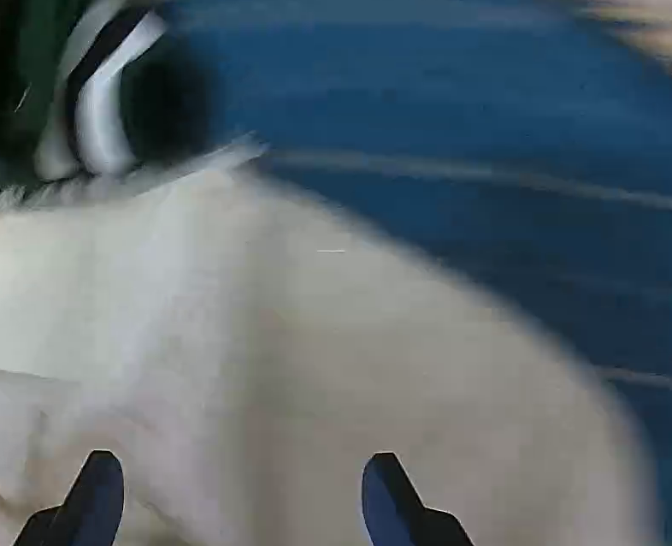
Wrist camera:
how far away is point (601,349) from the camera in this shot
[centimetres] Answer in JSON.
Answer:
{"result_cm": 19.0}
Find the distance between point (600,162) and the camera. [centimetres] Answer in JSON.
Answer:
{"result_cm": 19.7}
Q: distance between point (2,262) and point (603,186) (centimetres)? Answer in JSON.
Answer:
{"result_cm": 26.4}
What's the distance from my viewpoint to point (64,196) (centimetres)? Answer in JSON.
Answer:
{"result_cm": 21.0}
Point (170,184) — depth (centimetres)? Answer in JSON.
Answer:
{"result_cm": 20.8}
